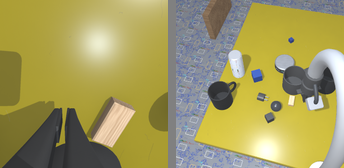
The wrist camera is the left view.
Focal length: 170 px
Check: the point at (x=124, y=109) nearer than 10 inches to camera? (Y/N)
Y
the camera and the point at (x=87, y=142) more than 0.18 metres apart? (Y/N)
N
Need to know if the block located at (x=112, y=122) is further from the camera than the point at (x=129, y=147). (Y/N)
N
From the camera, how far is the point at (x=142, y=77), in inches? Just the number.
6.1
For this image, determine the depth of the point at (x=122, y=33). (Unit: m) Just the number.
0.140
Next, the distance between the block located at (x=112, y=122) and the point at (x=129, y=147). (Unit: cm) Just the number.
4.8
